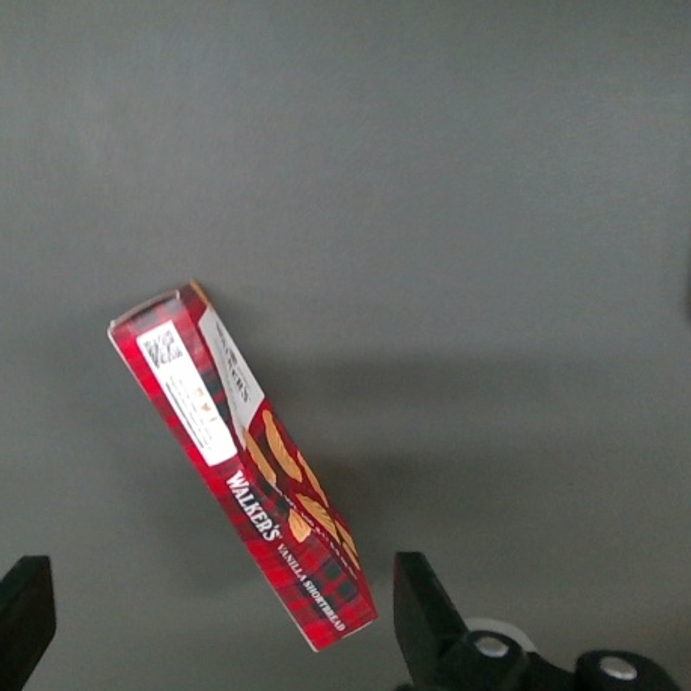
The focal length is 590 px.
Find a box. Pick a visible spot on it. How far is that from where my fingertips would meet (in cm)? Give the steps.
Where the fingertips would meet: at (219, 557), depth ≈ 16.3 cm
Box: at (172, 340), depth ≈ 28.3 cm
Forward = object depth - fingertip depth = 28.3 - 16.3 = 12.0 cm
Right of the fingertips ≈ -3.1 cm
Down from the fingertips ≈ -6.7 cm
Distance = √(forward² + right² + down²) = √(12.0² + (-3.1)² + (-6.7)²) = 14.1 cm
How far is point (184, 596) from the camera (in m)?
0.43
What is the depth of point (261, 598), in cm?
43.3
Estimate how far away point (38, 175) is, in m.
0.36
